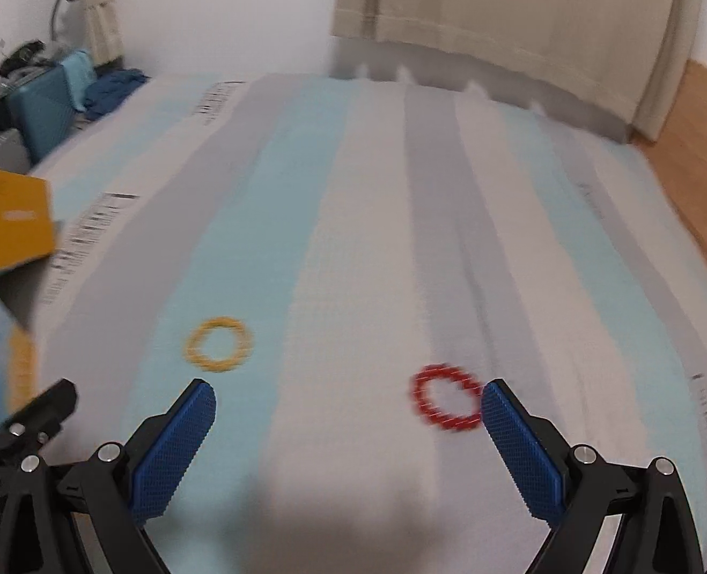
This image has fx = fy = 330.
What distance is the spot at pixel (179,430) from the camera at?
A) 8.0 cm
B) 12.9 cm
A
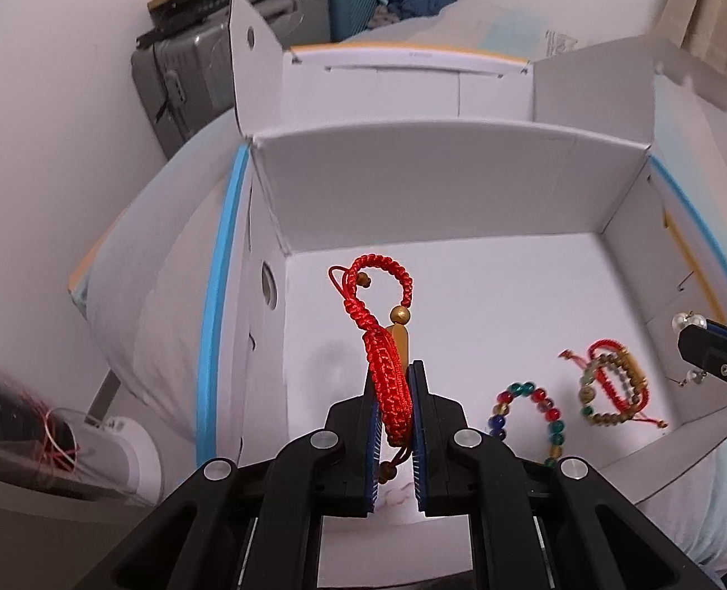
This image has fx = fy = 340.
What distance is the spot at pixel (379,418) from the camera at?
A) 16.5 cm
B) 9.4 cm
B
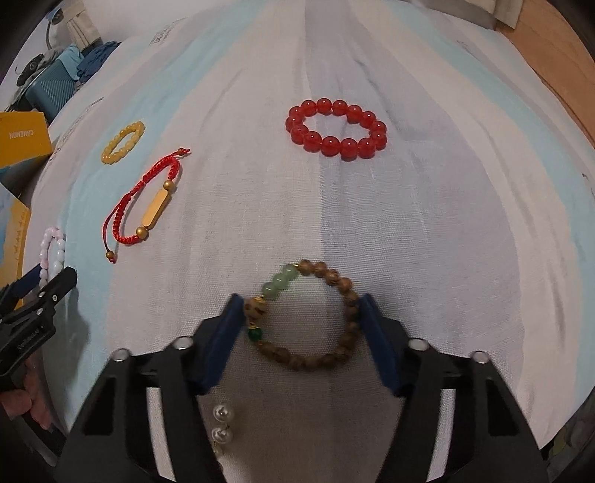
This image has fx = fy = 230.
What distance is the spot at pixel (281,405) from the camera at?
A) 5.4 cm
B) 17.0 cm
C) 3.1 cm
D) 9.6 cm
D
